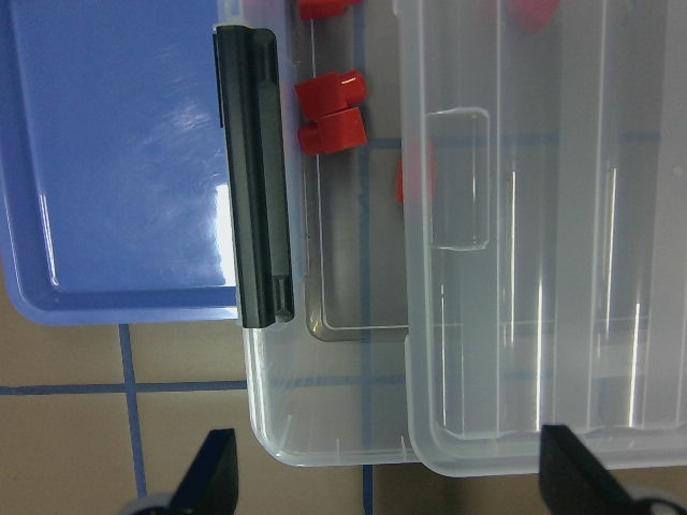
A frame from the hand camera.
Q1. From the spot where the gripper fingertips meet, where is the handle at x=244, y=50? I want three numbers in cm, along the camera axes x right, y down, z forward.
A1. (-7.0, -17.5, 11.9)

